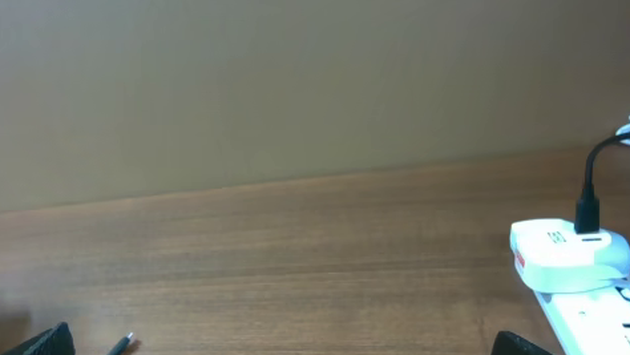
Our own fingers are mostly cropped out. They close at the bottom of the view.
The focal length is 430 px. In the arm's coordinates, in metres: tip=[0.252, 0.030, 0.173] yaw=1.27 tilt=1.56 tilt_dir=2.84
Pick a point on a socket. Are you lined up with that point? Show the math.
Socket: at (605, 307)
Spot straight below the gripper: below the image
Gap right in the image ≈ 0.189 m
Gap up in the image ≈ 0.155 m
Image right, in the arm's axes = (cos(yaw), sin(yaw)) = (cos(1.27), sin(1.27)) = (0.296, 0.955)
Image up, in the arm's axes = (-sin(yaw), cos(yaw)) = (-0.955, 0.296)
Move = gap right · image right + gap up · image up = 0.189 · (0.296, 0.955) + 0.155 · (-0.955, 0.296) = (-0.092, 0.226) m
Goal = tip + move = (0.252, 0.030) + (-0.092, 0.226) = (0.160, 0.256) m
Distance to move = √((-0.092)² + 0.226²) = 0.244 m
Lined up (within 0.02 m)? 0.244 ≥ 0.02, so no
